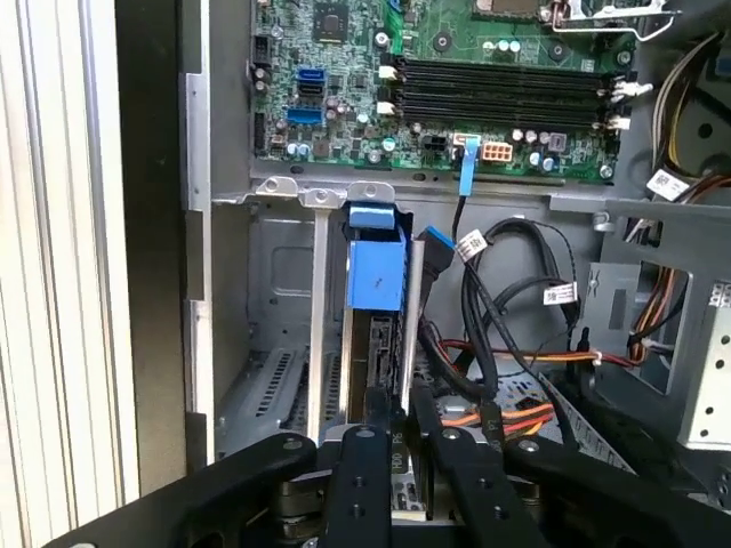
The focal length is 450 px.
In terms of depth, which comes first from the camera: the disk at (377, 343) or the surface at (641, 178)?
disk at (377, 343)
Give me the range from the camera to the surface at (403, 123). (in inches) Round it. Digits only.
12
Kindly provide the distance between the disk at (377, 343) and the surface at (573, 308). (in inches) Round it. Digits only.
7
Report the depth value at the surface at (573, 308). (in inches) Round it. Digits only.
12
